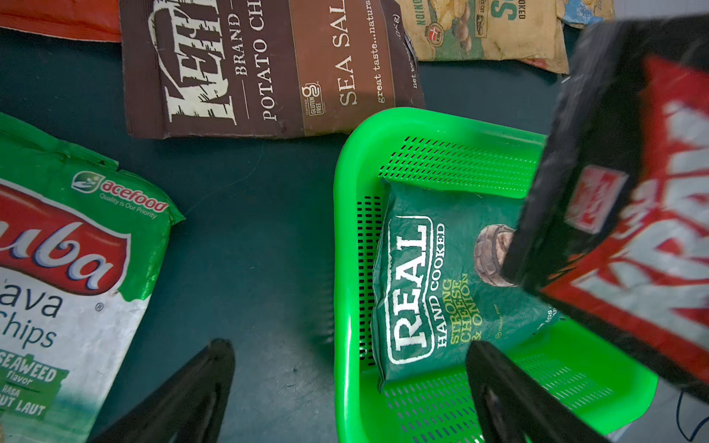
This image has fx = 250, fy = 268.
To move away from the green basket at (424,148), should the gripper go up or down in the image?
down
Based on the image, should the gripper go right or left to steer clear of the green basket at (424,148)?
left
With respect to the picture, does the green basket at (424,148) head down or up to reach the dark green REAL bag at (447,302)?
down
left or right: which way must the dark green REAL bag at (447,302) be moved to line up with the gripper?
left
If the gripper travels 70 millimeters the way it's pointing, do its fingertips pass the point level with the dark green REAL bag at (447,302)? Reply YES or NO.
NO
Along the gripper's pointing axis, does a displacement of 70 millimeters leave the fingertips short of the plane level with the green basket at (424,148)? Reply YES or NO.
YES
